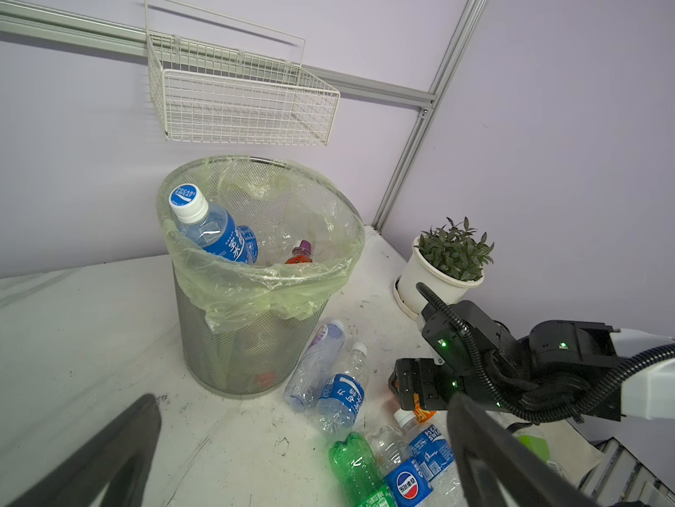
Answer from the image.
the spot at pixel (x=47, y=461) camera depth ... 0.315 meters.
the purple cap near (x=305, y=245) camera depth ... 0.455 meters.
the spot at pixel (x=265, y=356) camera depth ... 0.384 meters.
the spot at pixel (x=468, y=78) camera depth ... 0.757 meters.
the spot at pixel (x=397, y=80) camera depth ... 0.723 meters.
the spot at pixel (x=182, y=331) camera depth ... 0.403 meters.
